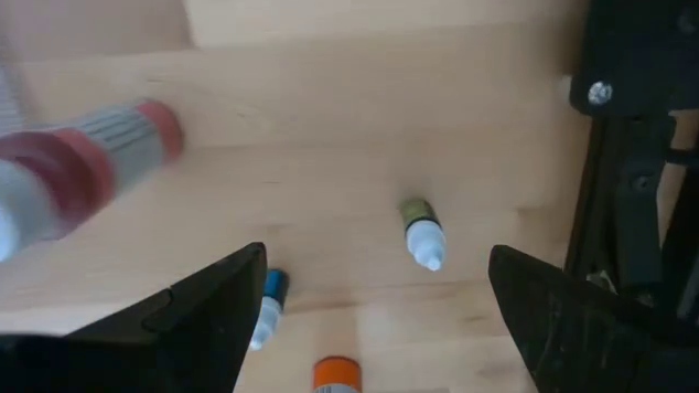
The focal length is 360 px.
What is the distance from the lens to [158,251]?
8.21 inches

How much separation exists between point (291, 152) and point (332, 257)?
2.63 inches

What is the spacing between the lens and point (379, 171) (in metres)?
0.188

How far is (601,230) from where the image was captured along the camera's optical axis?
0.568 ft

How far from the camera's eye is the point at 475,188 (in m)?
0.192

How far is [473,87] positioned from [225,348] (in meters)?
0.153

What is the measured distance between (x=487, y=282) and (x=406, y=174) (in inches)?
3.47

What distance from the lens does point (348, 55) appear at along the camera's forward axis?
165 mm

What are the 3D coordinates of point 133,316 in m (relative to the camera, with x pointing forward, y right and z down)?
(0.061, -0.037, 0.021)

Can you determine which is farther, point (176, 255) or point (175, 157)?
point (176, 255)

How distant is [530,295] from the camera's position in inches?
3.25

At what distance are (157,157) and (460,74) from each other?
0.469 ft

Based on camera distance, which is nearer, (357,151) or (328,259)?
(357,151)

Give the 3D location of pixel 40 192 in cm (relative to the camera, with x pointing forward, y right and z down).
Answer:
(10.2, -8.9, -0.1)

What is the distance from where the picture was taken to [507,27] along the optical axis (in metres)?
0.159

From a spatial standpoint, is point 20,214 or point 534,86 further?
point 534,86

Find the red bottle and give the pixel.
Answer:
[74,179]

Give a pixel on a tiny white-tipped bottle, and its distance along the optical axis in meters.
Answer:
(422, 232), 0.162 meters

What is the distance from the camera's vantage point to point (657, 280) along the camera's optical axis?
0.552 feet
